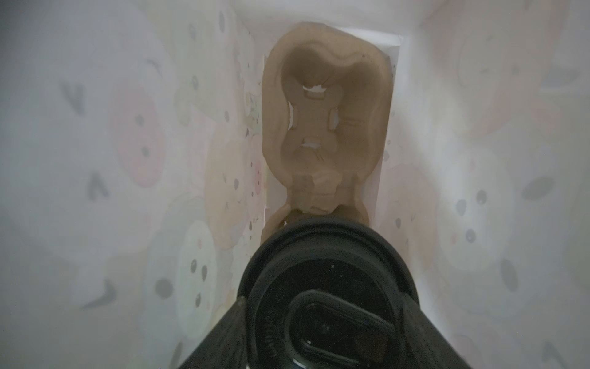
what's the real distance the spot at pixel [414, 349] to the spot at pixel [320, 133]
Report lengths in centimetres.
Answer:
16.9 centimetres
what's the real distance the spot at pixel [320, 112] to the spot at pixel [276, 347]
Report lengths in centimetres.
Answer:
17.6 centimetres
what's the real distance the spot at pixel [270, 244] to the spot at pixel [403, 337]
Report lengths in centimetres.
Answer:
6.5 centimetres
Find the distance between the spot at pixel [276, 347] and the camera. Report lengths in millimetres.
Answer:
87 millimetres
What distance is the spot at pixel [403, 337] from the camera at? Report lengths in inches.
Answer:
3.3 inches
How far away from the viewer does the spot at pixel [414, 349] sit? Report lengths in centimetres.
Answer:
7.2 centimetres
